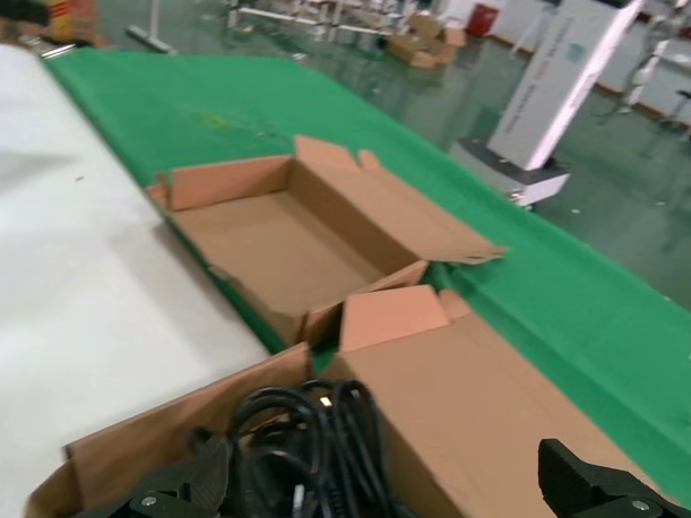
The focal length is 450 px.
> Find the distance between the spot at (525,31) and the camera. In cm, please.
around 643.6 centimetres
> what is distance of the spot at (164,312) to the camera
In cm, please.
around 41.2 centimetres
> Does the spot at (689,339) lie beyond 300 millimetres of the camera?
yes
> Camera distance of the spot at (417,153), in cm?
around 87.6 centimetres
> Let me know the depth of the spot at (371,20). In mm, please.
around 5240 millimetres
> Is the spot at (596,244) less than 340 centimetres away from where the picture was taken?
yes
